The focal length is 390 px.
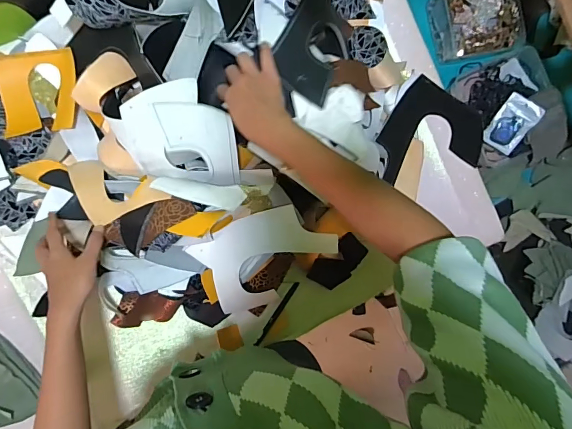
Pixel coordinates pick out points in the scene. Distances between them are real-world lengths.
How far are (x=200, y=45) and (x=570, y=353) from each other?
95.3cm

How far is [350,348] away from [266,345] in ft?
2.900

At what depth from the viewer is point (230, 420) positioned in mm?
285

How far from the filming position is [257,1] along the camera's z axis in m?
0.569

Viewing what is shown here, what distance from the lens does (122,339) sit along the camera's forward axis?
1.939 feet

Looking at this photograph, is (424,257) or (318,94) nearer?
(424,257)

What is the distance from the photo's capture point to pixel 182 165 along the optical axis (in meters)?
0.538

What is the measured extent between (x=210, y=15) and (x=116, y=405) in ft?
1.967

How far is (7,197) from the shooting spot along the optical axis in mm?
549

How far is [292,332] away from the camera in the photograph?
2.140 feet

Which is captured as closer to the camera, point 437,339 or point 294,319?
point 437,339

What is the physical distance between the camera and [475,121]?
0.704 metres

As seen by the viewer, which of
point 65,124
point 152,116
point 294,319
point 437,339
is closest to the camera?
point 437,339

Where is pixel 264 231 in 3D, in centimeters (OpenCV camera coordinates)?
(-3.3, 2.5, 56.5)

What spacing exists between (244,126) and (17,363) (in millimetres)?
475

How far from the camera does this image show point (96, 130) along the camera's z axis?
0.572 m

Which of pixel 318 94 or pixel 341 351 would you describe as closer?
pixel 318 94

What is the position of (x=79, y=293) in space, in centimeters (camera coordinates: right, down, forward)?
(-24.2, 9.3, 43.6)

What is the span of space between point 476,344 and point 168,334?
1.531ft

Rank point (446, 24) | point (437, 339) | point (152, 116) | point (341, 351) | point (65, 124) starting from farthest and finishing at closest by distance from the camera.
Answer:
point (341, 351) > point (446, 24) > point (65, 124) > point (152, 116) > point (437, 339)

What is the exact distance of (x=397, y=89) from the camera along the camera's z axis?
0.673 metres

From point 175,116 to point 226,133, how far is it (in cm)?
6.8

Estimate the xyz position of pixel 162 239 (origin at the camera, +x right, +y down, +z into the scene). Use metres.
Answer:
(-0.177, 0.036, 0.543)
